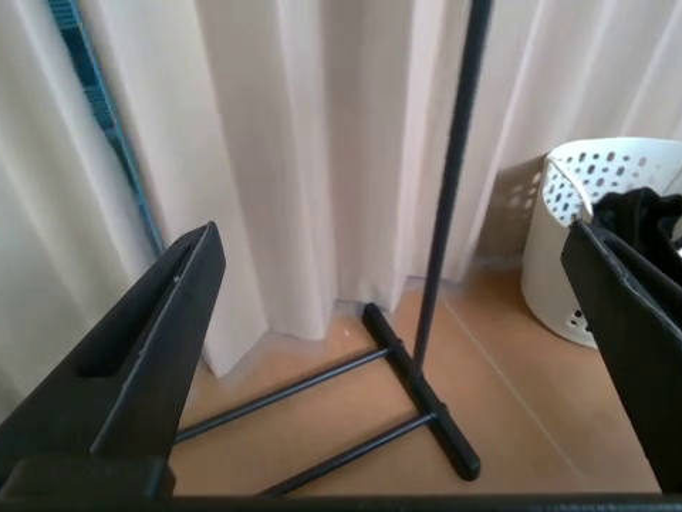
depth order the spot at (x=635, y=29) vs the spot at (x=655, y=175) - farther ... spot at (x=655, y=175)
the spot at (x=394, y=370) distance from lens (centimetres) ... 96
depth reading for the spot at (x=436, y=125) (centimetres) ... 85
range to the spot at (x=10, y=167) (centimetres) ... 59
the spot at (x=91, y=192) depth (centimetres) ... 58
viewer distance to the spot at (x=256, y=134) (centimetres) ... 66
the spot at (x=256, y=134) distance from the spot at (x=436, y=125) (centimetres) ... 36
